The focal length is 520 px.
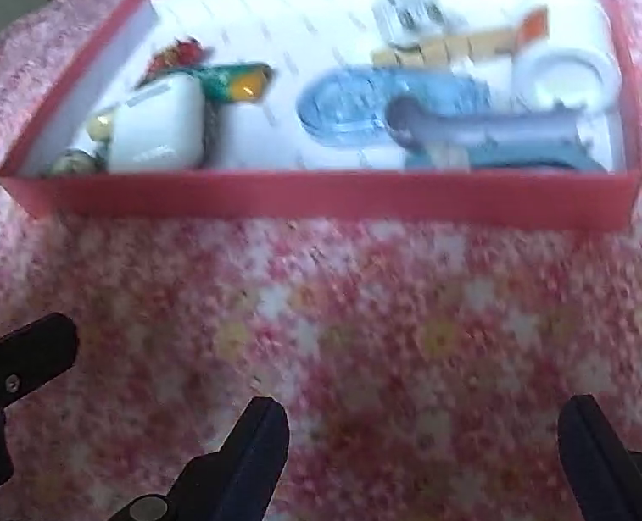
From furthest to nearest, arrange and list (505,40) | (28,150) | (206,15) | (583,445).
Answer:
(206,15)
(28,150)
(505,40)
(583,445)

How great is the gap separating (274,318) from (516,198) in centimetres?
8.7

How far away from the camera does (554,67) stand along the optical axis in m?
0.16

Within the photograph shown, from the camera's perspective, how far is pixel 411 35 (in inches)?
8.31

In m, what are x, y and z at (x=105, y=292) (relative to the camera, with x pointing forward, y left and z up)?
(0.203, 0.090, -0.013)

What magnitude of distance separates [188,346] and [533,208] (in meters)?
0.12

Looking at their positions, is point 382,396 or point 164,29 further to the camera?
point 164,29

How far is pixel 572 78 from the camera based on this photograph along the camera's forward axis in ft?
0.54

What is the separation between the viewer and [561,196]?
5.63 inches

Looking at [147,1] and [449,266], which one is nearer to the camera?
[449,266]

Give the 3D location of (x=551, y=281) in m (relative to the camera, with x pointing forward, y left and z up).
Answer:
(0.152, -0.072, -0.007)

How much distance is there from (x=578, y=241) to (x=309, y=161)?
10.7cm

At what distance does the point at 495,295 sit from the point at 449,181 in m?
0.04

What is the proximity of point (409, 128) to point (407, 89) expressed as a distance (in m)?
0.04

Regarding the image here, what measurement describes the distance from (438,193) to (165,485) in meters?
0.13

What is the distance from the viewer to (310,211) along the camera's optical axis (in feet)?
0.60

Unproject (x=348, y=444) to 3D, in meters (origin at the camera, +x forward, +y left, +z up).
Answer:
(0.146, -0.007, -0.053)

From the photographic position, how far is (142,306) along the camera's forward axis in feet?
0.64

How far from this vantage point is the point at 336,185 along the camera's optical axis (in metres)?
0.16

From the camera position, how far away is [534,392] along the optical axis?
0.14 meters

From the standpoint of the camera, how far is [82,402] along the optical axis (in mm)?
180

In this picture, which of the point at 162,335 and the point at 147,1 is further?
the point at 147,1

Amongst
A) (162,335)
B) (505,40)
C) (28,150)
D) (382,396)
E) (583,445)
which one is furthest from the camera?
(28,150)
